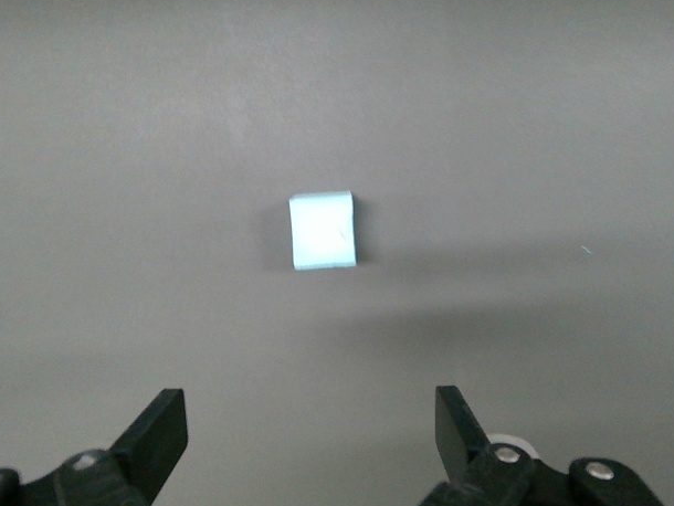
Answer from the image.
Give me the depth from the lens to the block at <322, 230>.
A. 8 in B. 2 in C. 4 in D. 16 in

D. 16 in

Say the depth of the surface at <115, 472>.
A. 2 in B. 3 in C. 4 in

C. 4 in

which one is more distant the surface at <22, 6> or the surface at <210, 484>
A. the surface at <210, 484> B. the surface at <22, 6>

A. the surface at <210, 484>

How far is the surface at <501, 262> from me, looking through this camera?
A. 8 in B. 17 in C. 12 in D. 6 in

B. 17 in

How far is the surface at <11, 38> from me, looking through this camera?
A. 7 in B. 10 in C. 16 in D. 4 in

C. 16 in

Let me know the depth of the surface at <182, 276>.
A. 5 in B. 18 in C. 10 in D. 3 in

B. 18 in

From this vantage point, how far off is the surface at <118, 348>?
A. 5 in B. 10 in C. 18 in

C. 18 in

